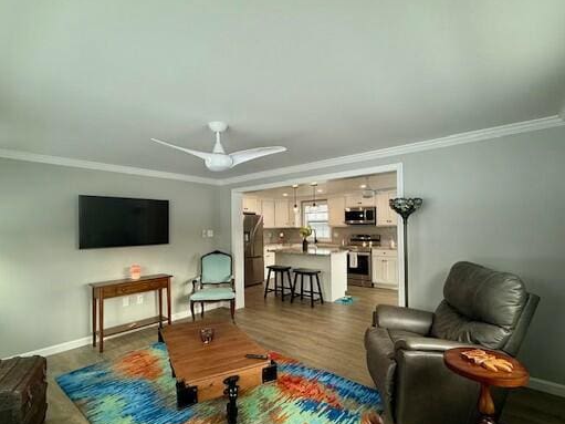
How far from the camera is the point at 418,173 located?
3.29 m

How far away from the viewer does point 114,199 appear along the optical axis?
13.2 ft

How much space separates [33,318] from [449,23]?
4734 mm

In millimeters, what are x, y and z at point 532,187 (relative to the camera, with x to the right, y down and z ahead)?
(2279, -214, 2626)

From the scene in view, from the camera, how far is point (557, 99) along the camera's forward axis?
2.18 m

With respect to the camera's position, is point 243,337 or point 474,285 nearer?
point 474,285

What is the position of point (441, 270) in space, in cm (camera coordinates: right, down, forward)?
(172, 64, 306)

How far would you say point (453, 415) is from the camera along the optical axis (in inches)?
73.9

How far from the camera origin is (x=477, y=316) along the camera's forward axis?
2164 mm

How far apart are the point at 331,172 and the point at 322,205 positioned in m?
4.59

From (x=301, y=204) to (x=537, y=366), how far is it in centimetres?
676

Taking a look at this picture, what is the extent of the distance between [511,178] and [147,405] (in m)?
3.84

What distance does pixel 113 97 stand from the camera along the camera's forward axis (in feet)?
6.72

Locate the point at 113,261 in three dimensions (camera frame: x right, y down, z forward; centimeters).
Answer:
(-243, 73, 408)

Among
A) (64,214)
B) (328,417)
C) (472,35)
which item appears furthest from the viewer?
(64,214)

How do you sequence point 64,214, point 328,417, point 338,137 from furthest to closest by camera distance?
1. point 64,214
2. point 338,137
3. point 328,417

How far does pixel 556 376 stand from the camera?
2449mm

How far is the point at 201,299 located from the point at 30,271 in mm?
2061

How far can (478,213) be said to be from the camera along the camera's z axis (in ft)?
9.45

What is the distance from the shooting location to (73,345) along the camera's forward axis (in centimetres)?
357

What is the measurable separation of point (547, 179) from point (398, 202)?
1.25m

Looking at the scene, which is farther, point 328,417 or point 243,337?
point 243,337

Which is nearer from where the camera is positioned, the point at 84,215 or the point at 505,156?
the point at 505,156
